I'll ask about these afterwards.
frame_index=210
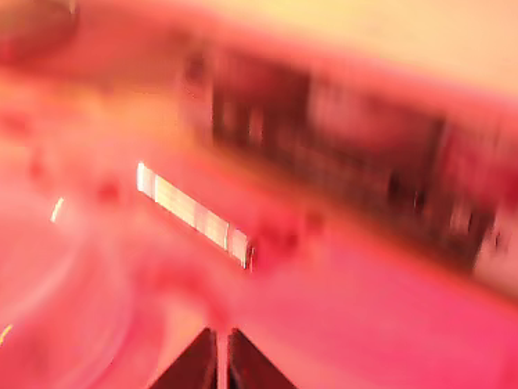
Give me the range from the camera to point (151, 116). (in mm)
553
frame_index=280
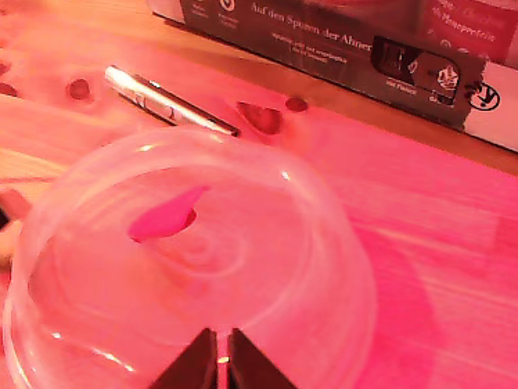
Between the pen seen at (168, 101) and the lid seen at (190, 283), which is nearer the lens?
lid
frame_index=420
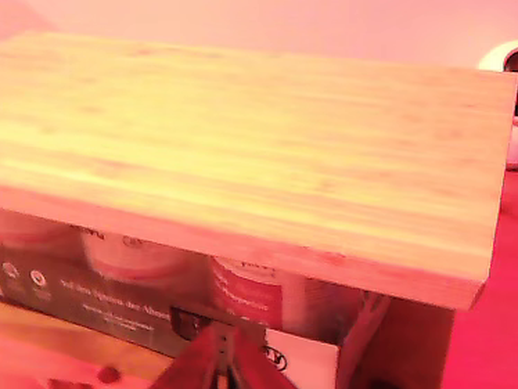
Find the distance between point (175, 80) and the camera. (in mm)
517
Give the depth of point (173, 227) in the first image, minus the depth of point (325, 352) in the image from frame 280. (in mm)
142
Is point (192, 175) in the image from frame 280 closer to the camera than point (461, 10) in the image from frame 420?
Yes.
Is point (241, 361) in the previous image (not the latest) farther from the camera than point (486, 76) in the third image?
No.
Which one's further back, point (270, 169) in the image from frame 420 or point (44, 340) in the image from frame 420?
point (44, 340) in the image from frame 420
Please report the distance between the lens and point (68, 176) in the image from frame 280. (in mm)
365
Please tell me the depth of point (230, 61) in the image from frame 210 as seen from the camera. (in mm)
482
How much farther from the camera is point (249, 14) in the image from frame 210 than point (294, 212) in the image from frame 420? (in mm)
63
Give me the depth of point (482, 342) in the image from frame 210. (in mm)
382
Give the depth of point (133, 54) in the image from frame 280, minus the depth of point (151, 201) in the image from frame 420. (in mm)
133
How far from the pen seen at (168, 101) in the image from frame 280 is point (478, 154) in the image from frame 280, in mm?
198
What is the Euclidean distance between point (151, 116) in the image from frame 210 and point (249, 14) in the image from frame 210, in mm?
185
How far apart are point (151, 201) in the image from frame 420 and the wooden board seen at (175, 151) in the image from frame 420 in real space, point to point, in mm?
63
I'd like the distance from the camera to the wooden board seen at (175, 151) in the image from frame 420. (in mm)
402
